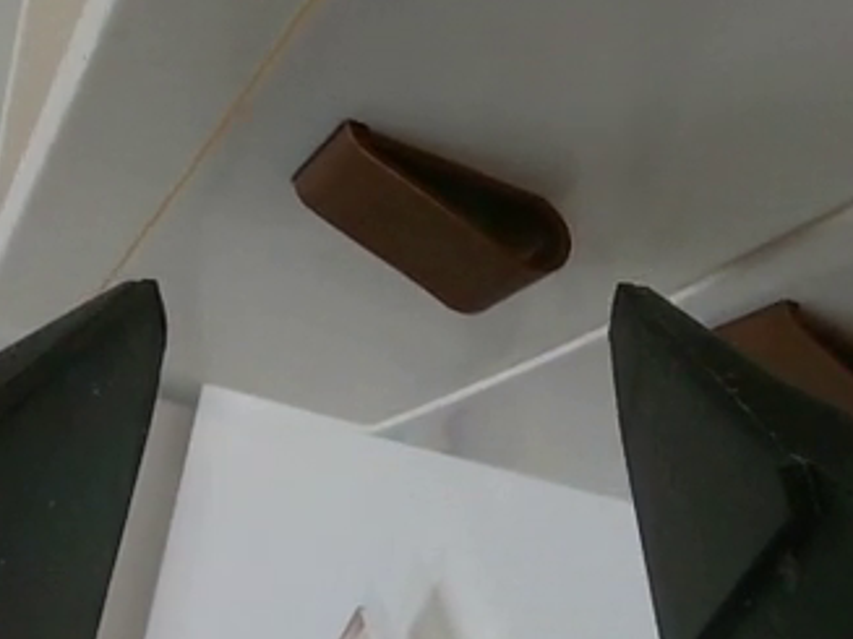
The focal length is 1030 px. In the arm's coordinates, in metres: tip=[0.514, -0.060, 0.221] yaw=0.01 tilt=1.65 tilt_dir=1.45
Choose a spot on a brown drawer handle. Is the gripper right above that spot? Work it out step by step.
Brown drawer handle: at (431, 212)
Where the gripper would land: (446, 334)
Gap right in the picture ≈ 0.018 m
Gap up in the picture ≈ 0.002 m
Picture right, in the arm's axes = (cos(yaw), sin(yaw)) = (cos(0.01), sin(0.01)) = (1.000, 0.010)
Picture up, in the arm's axes = (-sin(yaw), cos(yaw)) = (-0.010, 1.000)
Move = gap right · picture right + gap up · picture up = 0.018 · (1.000, 0.010) + 0.002 · (-0.010, 1.000) = (0.018, 0.002) m
Goal = tip + move = (0.514, -0.060) + (0.018, 0.002) = (0.532, -0.058) m
Length of the move = √(0.018² + 0.002²) = 0.018 m
Lined up (within 0.02 m)? 0.018 < 0.02, so yes
